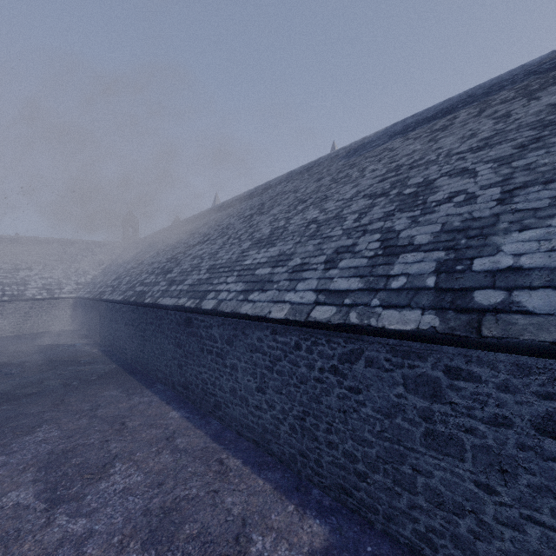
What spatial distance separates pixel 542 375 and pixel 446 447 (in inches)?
52.1

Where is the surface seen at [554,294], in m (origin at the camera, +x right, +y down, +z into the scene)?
(2.73, 0.17, 2.74)

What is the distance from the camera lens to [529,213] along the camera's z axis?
365 cm

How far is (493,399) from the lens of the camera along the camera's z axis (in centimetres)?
290

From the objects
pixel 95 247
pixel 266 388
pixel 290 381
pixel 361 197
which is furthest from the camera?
pixel 95 247

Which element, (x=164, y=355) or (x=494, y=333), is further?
(x=164, y=355)

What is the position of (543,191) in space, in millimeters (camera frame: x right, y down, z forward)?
(3619, -1179, 3791)

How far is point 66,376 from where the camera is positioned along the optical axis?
11.3m

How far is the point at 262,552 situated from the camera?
362cm

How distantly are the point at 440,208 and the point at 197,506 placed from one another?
20.7 feet

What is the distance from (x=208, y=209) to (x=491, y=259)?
62.2 feet

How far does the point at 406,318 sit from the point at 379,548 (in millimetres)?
3026

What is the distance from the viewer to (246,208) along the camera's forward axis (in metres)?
13.8

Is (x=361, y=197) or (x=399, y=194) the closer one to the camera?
(x=399, y=194)

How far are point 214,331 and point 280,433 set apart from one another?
9.70 ft

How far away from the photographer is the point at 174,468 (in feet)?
17.5

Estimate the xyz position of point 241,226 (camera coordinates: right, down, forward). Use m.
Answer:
(-1.51, -2.12, 11.39)

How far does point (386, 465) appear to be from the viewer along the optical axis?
3.78 m

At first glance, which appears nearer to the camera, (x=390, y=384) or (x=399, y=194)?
(x=390, y=384)

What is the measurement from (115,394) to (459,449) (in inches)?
382

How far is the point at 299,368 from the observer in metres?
4.95

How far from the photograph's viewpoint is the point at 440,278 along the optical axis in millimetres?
3672

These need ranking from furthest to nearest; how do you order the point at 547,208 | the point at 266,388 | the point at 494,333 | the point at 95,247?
the point at 95,247 > the point at 266,388 > the point at 547,208 > the point at 494,333
